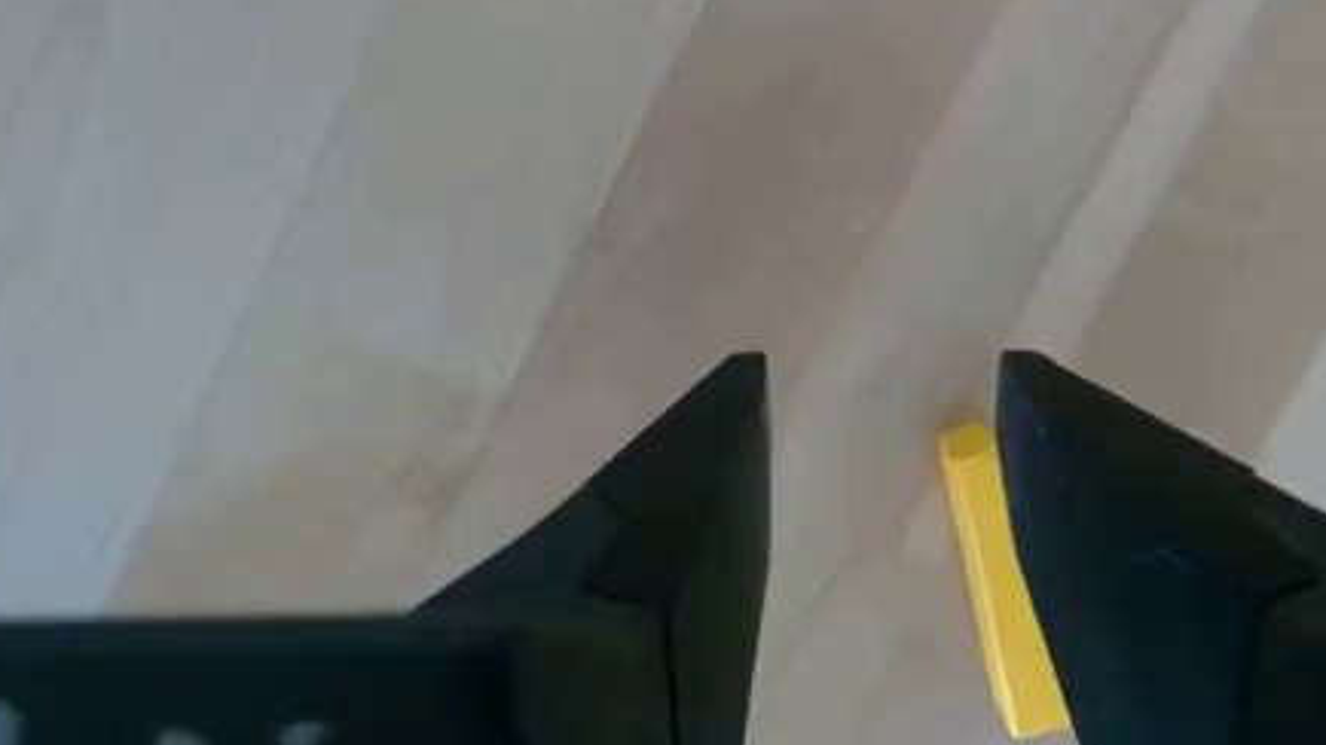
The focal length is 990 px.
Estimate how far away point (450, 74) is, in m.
0.17
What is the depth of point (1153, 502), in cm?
7.1
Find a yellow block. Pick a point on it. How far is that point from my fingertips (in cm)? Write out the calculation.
Where the fingertips would meet: at (889, 411), depth ≈ 10.9 cm
Yellow block: at (1028, 700), depth ≈ 18.5 cm
Forward = object depth - fingertip depth = 18.5 - 10.9 = 7.6 cm
Right of the fingertips ≈ 3.4 cm
Down from the fingertips ≈ 6.8 cm
Straight-line distance = √(forward² + right² + down²) = √(7.6² + 3.4² + 6.8²) = 10.7 cm
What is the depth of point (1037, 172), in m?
0.19
